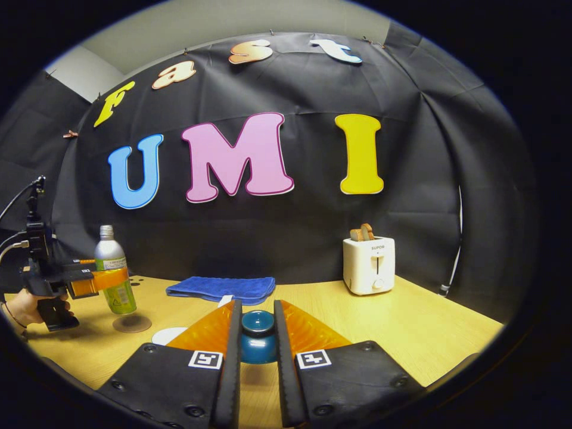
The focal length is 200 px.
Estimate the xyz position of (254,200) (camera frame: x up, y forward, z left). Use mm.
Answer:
(52, 612, 101)

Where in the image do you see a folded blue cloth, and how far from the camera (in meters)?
(221, 289), 0.540 meters

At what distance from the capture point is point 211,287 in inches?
21.76

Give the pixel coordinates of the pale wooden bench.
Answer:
[411, 333]

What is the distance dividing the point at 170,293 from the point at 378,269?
63.3 cm

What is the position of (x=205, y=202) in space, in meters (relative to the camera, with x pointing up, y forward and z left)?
(0.049, 0.611, 0.272)

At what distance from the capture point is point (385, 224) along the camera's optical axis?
1.918ft

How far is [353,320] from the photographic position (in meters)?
0.319

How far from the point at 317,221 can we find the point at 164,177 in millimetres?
587

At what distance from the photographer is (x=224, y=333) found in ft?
0.273

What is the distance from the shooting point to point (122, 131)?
1.907ft

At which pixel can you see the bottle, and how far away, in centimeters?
[122, 299], 20.9 centimeters

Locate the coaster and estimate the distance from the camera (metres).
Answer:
(132, 323), 0.256 metres

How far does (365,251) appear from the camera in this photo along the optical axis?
1.428ft

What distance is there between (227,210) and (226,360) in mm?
591

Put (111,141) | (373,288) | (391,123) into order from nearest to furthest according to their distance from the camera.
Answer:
(373,288)
(391,123)
(111,141)

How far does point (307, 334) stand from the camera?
0.282 ft

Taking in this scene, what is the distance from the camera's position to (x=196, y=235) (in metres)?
0.621

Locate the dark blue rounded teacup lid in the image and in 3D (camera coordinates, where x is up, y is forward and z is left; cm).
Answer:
(257,331), at (-7.9, 9.3, 1.4)

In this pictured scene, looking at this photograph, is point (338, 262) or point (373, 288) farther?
point (338, 262)

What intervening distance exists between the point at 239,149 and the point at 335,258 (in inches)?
20.87
